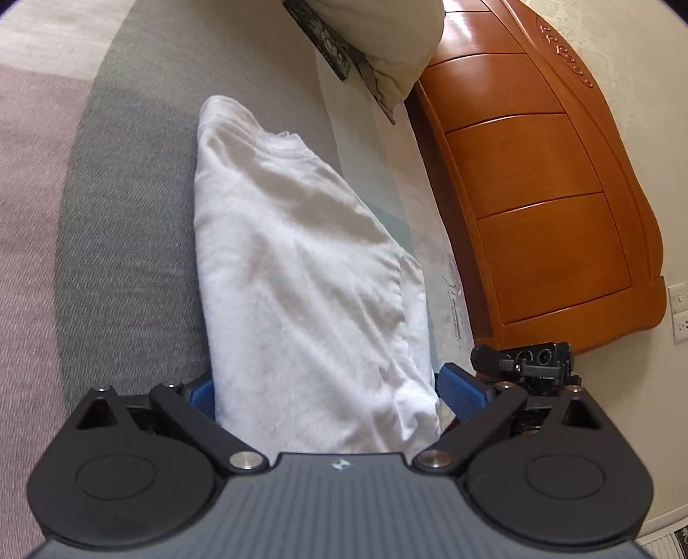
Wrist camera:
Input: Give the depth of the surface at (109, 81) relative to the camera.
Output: 10.3cm.
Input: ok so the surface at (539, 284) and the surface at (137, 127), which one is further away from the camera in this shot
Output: The surface at (539, 284).
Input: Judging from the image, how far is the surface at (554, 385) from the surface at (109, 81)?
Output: 34.2cm.
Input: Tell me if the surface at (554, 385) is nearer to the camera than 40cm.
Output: Yes.
